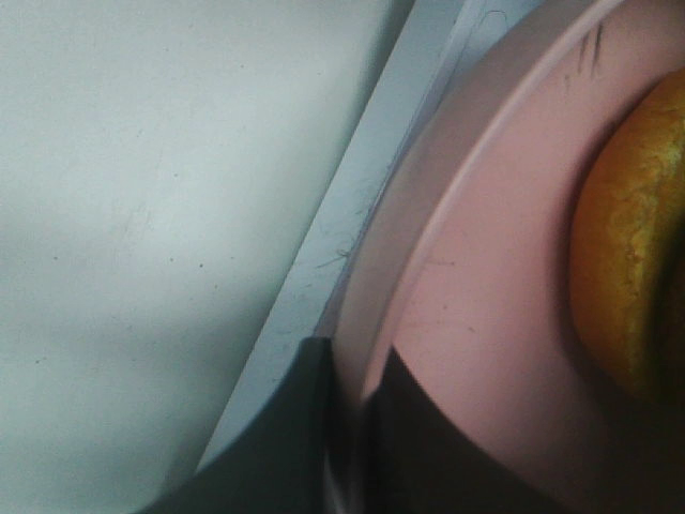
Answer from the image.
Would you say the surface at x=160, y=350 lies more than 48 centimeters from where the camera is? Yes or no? no
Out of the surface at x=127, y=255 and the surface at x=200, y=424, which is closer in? surface at x=127, y=255
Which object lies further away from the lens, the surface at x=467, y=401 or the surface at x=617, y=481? surface at x=617, y=481
